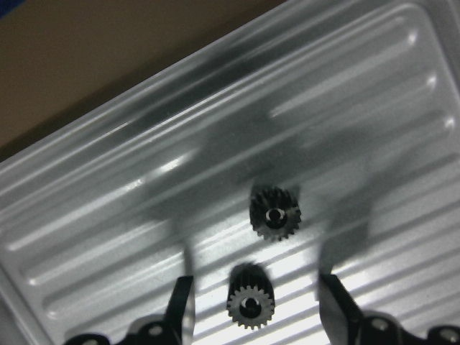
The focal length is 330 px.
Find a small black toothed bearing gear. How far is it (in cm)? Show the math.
Position in the image: (274, 210)
Edge pixels: (275, 187), (275, 240)
Span in pixels = 240 - 187 = 53 px
Actual span: about 2.2 cm
Depth = focal length * actual span / span in pixels = 330 * 2.2 / 53 = 13.7 cm
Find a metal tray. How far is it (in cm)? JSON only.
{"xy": [326, 100], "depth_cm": 13.9}
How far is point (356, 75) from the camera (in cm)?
13.6
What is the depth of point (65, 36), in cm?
14.2
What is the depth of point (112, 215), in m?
0.152
